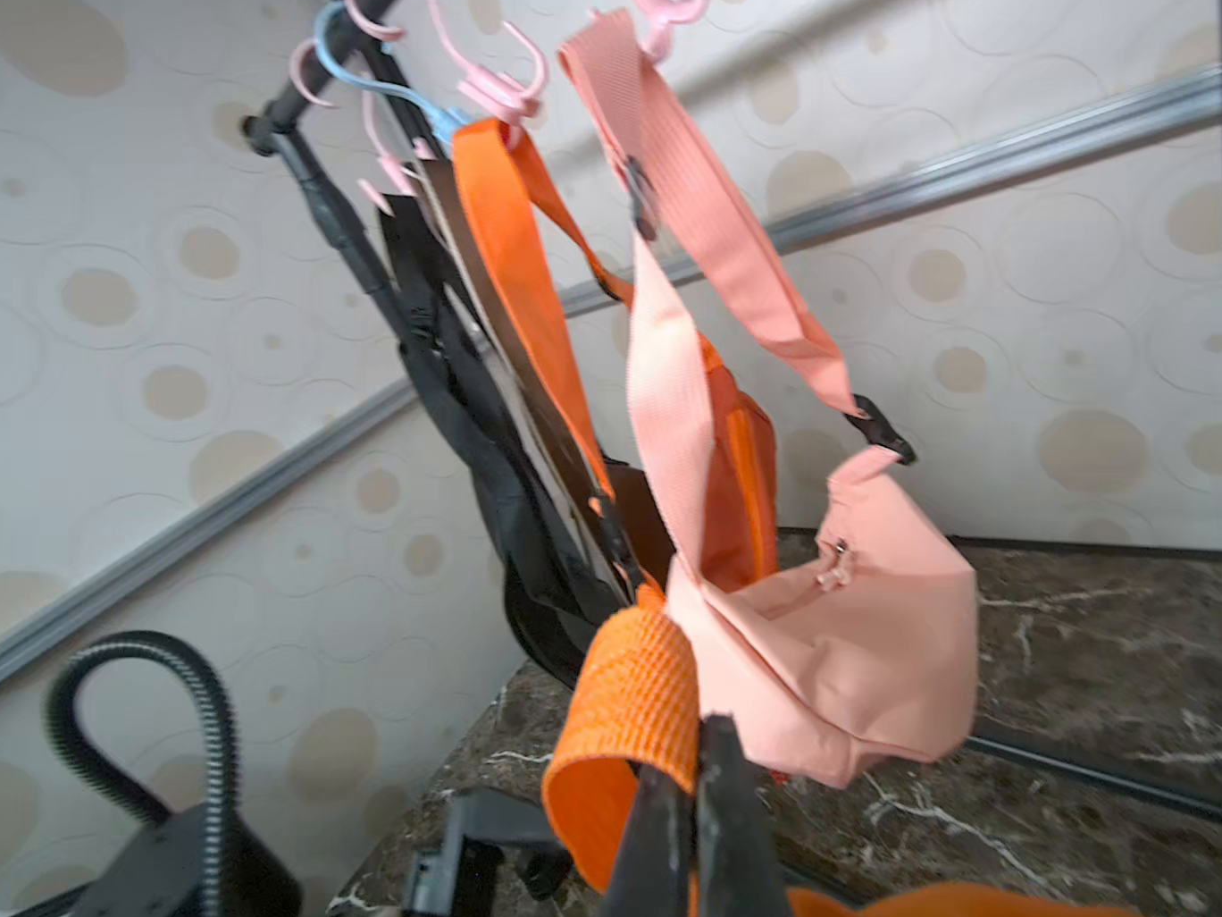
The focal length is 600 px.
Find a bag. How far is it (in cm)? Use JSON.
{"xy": [836, 653], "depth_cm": 27.9}
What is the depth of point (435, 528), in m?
0.896
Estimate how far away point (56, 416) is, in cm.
59.9
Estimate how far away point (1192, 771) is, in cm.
46.6
